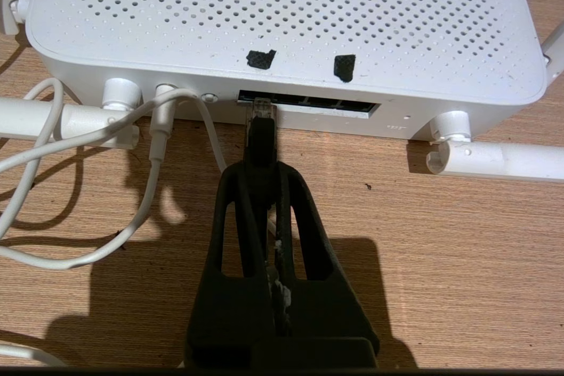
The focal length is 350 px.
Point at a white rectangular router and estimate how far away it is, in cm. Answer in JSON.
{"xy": [444, 46], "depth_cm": 13.1}
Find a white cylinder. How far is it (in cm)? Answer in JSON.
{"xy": [493, 160], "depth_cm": 12.8}
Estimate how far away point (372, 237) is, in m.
0.144
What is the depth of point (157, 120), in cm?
12.5
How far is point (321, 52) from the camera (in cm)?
12.6
